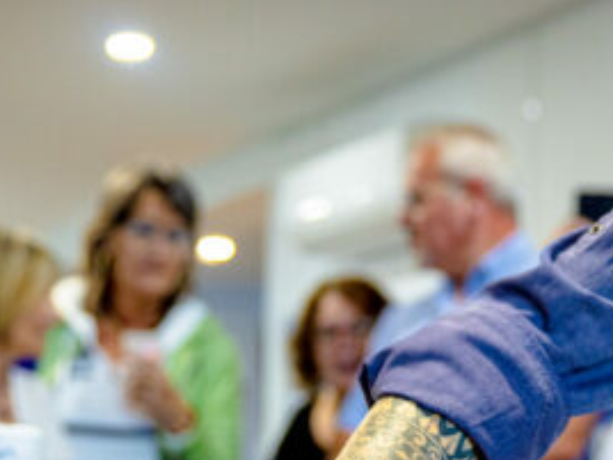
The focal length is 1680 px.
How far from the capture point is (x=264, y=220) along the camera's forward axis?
9.21m

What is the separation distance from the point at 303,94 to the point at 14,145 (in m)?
1.68

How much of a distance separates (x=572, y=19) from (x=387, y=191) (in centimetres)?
111

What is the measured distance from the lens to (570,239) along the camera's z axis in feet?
3.89

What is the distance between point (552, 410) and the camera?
1.07 meters

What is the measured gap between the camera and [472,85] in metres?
6.00

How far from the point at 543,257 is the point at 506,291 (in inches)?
2.0

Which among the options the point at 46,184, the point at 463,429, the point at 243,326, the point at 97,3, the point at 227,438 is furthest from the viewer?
the point at 243,326

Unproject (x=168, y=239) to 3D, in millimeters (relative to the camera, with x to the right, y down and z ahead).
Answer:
(-272, 20, 3392)

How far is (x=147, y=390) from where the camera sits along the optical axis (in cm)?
313

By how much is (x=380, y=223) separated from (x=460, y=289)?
2.81 m

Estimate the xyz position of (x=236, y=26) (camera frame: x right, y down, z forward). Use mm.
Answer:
(-232, -690, 5847)

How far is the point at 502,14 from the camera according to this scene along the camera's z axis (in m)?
5.55

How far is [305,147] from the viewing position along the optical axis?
7.49 m

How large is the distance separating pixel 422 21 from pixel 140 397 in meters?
2.84

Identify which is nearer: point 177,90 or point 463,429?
point 463,429

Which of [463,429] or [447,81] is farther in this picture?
[447,81]

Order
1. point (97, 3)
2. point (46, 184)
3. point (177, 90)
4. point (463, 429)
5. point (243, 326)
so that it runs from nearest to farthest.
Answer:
point (463, 429), point (97, 3), point (177, 90), point (46, 184), point (243, 326)

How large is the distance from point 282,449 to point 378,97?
337 cm

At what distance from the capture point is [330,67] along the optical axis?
643cm

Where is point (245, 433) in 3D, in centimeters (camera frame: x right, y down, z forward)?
(-42, 142, 1180)

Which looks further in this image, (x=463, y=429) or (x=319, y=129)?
(x=319, y=129)

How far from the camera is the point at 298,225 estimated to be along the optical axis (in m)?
7.14
